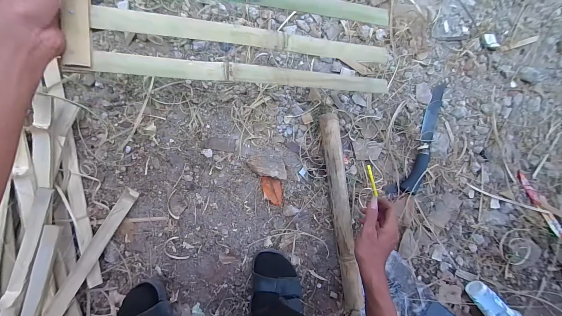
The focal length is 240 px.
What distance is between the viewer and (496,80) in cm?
62.7

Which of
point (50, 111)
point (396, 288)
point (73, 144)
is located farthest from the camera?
point (396, 288)

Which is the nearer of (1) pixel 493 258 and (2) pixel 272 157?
(2) pixel 272 157

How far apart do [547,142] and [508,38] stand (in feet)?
0.971

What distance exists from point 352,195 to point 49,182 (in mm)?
619

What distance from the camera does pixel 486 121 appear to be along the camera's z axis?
609 millimetres

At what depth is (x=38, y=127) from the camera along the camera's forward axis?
0.443 m

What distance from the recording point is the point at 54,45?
0.905 feet

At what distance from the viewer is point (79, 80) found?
20.14 inches

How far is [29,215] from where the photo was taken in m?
0.431

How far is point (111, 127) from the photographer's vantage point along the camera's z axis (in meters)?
0.514

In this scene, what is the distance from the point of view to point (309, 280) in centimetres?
54.3

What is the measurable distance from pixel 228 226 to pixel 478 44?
778 mm

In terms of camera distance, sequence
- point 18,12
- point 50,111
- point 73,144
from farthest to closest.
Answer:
point 73,144 > point 50,111 > point 18,12

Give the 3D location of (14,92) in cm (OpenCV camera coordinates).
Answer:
(-26.7, -6.5, 23.9)

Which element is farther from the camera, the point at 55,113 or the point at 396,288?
the point at 396,288

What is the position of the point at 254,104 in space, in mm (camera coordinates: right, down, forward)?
(-61, -123, 546)

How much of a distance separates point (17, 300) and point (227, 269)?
363 mm

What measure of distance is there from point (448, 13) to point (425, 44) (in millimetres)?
125

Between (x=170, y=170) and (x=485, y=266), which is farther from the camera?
(x=485, y=266)

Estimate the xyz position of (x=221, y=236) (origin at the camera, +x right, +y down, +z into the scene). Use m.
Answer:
(-0.132, 0.174, 0.525)

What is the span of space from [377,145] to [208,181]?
0.405 m

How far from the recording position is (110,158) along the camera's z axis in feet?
1.665
